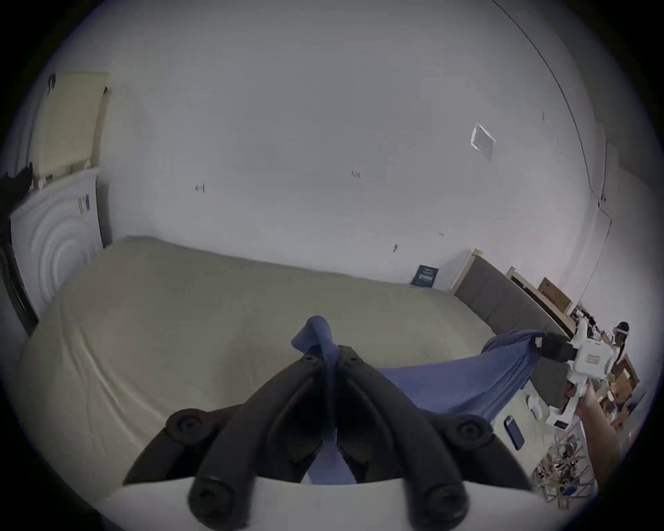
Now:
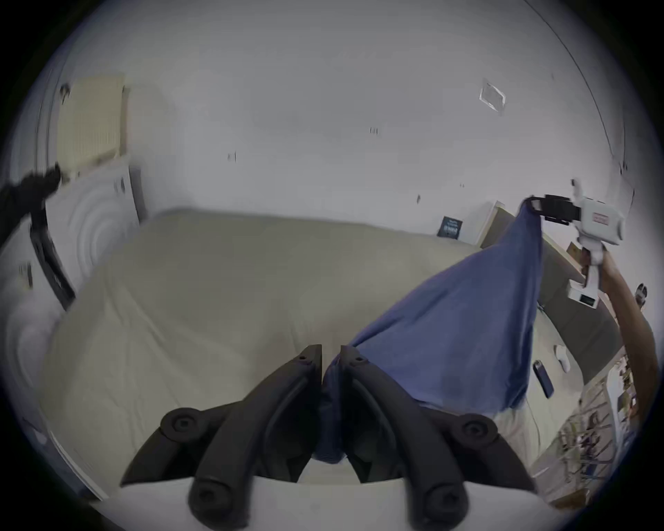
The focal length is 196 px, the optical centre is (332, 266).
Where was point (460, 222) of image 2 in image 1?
[435, 270]
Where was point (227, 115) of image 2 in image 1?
[201, 139]
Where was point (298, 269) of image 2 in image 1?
[264, 334]
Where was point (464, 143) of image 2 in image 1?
[448, 191]
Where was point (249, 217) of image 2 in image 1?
[214, 258]
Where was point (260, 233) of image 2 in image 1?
[223, 282]
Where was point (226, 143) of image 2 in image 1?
[196, 170]
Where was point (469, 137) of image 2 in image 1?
[455, 185]
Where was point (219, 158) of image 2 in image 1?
[188, 186]
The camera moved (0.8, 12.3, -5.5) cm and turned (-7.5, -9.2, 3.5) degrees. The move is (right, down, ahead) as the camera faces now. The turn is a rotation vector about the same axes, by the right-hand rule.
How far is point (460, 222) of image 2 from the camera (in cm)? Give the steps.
Match in image 1: (435, 270)
Lens distortion: too large to triangulate
Estimated depth ≈ 109.4 cm
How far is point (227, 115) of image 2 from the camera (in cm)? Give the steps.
Match in image 1: (201, 139)
Lens distortion: too large to triangulate
Estimated depth ≈ 63.9 cm
